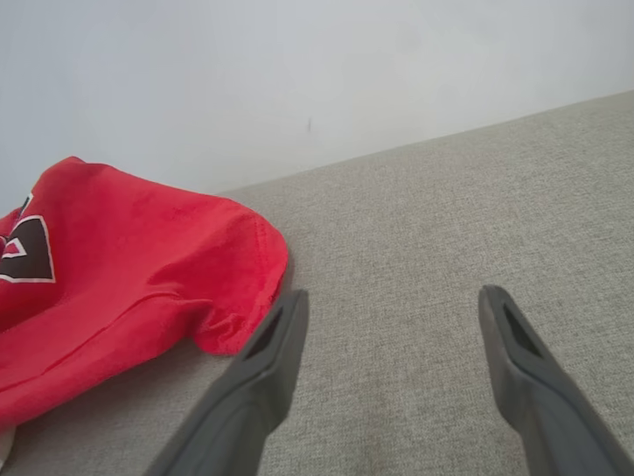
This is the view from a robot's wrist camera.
the point at (484, 268) depth value	8.0 inches.
the point at (565, 255) z-depth	7.5 inches.
closest between the point at (209, 140) and the point at (371, 228)	The point at (371, 228).
estimated depth of the point at (323, 463)	6.1 inches.
